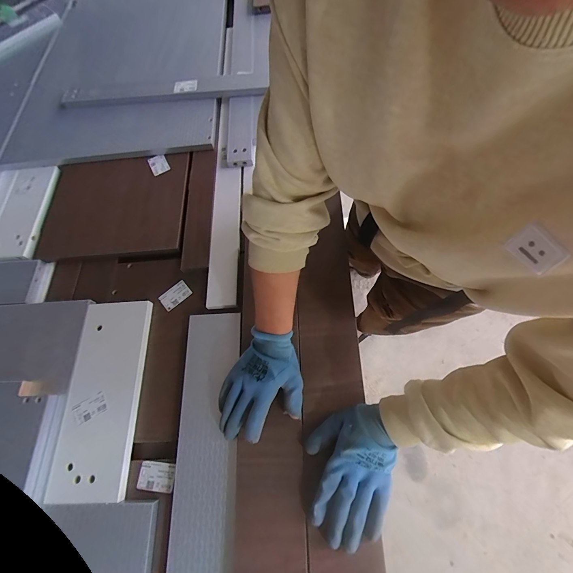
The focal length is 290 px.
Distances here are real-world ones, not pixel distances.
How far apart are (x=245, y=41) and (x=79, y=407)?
3.413ft

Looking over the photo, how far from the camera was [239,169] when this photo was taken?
0.688 m

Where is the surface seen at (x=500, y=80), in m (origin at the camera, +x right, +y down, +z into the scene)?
(0.109, -0.104, 0.148)

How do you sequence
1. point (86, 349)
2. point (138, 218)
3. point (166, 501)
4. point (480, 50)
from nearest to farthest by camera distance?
point (480, 50), point (166, 501), point (86, 349), point (138, 218)

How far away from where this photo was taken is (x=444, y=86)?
186 millimetres

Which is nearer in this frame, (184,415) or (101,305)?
(184,415)

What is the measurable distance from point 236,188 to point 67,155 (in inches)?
24.60

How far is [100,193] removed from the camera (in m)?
0.712

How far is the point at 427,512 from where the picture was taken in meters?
1.052

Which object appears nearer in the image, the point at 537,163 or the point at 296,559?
the point at 537,163

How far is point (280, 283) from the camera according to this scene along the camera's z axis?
0.422 meters

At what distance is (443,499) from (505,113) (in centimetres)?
133.8

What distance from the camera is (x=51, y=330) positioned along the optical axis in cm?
56.8

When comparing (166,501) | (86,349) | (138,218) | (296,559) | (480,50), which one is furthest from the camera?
(138,218)

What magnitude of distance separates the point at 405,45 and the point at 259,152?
0.564 feet

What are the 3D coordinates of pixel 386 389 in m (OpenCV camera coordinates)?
(0.429, 0.439, 1.246)

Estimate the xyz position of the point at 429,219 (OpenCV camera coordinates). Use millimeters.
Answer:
(134, -62, 273)

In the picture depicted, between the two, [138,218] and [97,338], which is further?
[138,218]

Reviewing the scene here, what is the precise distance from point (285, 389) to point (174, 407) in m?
0.223

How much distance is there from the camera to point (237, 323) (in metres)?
0.541

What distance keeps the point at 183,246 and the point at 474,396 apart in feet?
1.862

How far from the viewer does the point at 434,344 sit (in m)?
1.280

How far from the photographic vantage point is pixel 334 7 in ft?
0.617
